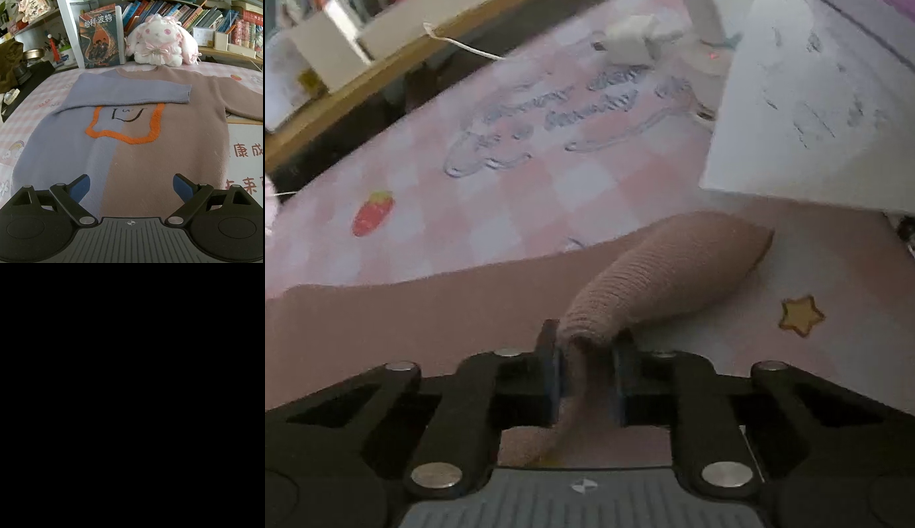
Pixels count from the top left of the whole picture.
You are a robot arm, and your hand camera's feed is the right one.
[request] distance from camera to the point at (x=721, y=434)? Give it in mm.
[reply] 68
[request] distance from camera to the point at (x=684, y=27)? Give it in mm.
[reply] 257
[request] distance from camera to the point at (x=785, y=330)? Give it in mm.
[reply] 153
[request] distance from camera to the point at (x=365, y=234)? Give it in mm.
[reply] 291
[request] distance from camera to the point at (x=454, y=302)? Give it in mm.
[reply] 202
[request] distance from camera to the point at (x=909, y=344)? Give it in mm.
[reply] 131
